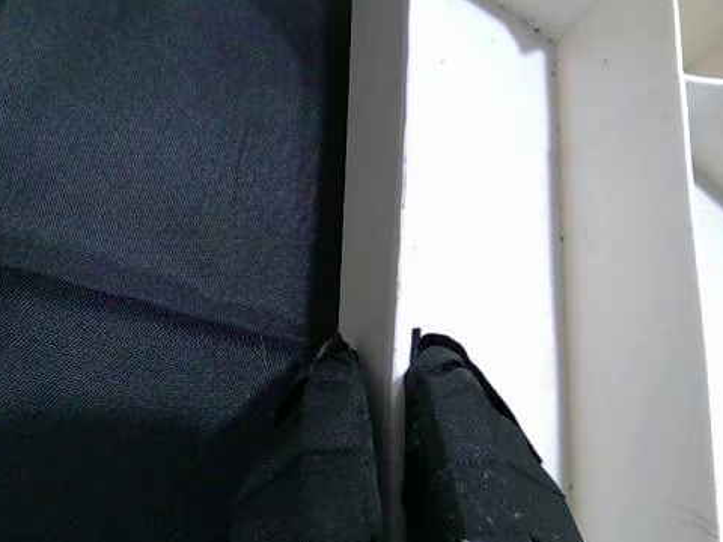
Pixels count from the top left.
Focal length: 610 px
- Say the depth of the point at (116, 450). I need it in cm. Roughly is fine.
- 10 centimeters.
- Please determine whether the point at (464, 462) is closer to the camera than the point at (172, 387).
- yes
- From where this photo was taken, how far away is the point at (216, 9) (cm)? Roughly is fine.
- Roughly 14 centimeters from the viewpoint.
